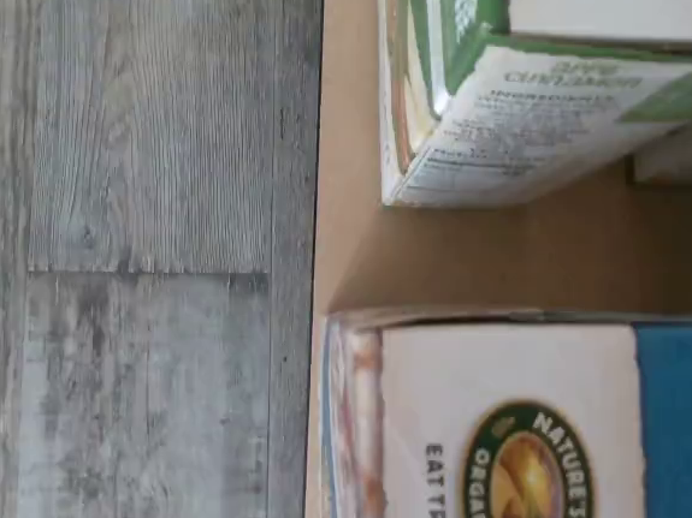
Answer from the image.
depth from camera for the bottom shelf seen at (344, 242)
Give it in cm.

32.2 centimetres.

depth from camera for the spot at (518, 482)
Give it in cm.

11.4 centimetres.

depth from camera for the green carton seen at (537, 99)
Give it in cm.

14.9 centimetres.

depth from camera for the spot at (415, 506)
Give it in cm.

11.4 centimetres.

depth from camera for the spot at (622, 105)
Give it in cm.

15.3 centimetres.

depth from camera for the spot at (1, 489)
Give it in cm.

39.0 centimetres.

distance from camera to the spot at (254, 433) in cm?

39.2 centimetres.

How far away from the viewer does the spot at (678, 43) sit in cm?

12.3 centimetres.

